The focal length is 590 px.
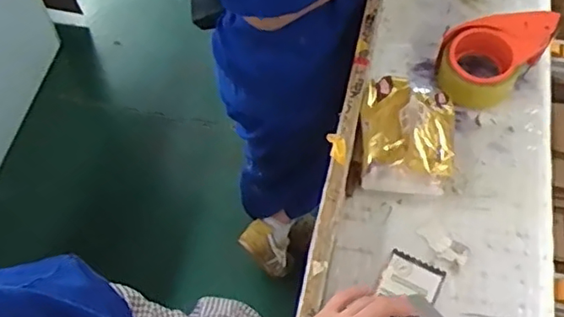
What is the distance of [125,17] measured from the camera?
2075mm

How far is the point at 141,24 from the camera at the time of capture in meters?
2.127

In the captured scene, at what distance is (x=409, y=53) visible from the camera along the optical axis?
0.823m

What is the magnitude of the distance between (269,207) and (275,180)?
192 mm

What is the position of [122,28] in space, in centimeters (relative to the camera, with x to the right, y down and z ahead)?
(-56.6, -46.4, 207.9)

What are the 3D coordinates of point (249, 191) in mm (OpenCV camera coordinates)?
(-75, 77, 1347)

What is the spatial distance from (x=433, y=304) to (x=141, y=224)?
1406mm

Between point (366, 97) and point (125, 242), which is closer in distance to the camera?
point (366, 97)

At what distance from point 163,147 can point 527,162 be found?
1455 mm

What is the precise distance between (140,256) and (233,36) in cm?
118.7

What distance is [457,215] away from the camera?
2.239 feet

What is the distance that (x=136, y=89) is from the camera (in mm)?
2079

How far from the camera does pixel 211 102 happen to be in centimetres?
219.2

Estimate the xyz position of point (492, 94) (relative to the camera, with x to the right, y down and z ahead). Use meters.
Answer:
(0.280, -0.086, 0.778)

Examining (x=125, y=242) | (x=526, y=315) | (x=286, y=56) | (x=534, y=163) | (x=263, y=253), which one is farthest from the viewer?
(x=125, y=242)

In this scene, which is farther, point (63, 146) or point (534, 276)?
point (63, 146)

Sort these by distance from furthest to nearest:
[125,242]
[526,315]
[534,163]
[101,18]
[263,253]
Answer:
[101,18]
[125,242]
[263,253]
[534,163]
[526,315]

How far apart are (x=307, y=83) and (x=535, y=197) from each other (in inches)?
13.18

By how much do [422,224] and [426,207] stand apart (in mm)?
22

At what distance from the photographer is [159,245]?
1839mm

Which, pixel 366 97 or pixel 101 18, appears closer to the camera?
pixel 366 97

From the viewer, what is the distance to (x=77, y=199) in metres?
1.881

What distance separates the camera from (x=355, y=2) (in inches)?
30.31
